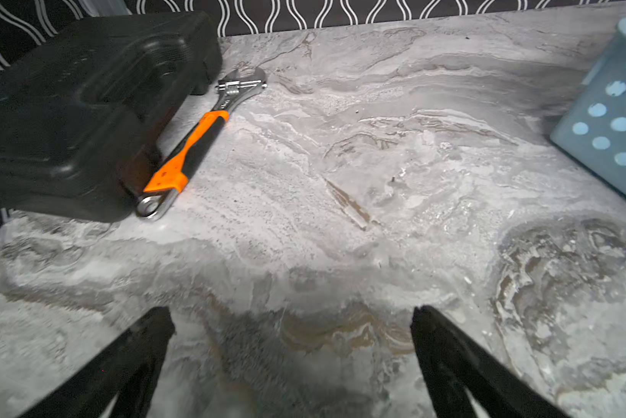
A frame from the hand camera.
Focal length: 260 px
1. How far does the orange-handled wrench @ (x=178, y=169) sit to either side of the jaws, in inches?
From here, 3.8 in left.
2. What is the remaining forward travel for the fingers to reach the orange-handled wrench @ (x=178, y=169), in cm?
13.1 cm from the fingertips.
